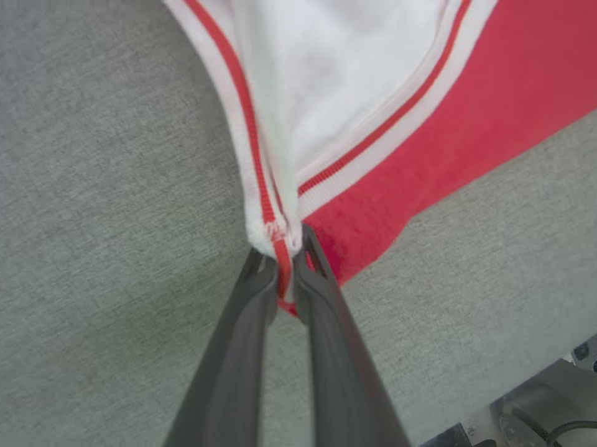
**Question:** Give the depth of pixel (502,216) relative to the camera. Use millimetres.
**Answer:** roughly 137 millimetres

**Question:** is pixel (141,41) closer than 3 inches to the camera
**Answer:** no

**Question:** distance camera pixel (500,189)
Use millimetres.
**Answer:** roughly 134 millimetres

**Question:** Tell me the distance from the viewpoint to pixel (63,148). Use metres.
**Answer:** roughly 0.099 metres

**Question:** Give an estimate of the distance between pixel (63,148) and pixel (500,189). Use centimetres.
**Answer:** roughly 17.3 centimetres

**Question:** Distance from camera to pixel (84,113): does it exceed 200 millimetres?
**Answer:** no

